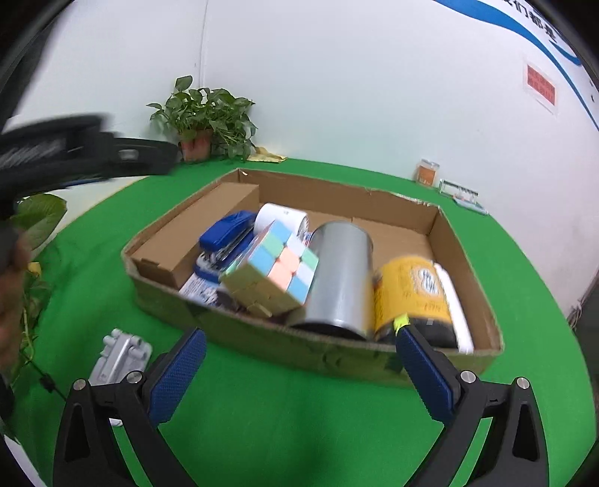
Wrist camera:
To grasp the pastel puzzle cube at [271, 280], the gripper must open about 3.5 inches.
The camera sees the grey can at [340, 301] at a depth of 8.2 inches.
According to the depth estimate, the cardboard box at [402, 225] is 18.5 inches from the camera.
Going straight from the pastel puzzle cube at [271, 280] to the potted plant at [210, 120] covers 32.2 inches.
